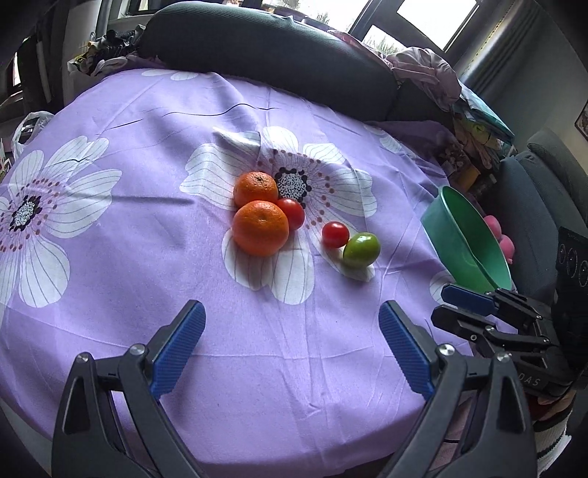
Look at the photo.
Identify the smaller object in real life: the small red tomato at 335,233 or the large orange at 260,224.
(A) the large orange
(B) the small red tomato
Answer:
(B) the small red tomato
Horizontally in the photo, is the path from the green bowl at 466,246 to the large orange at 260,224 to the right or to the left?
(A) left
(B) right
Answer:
(A) left
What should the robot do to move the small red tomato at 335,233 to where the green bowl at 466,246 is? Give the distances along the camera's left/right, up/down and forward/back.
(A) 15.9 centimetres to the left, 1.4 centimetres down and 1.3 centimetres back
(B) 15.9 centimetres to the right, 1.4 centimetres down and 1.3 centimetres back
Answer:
(B) 15.9 centimetres to the right, 1.4 centimetres down and 1.3 centimetres back
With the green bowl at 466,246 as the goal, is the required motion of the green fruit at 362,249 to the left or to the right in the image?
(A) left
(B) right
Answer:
(B) right
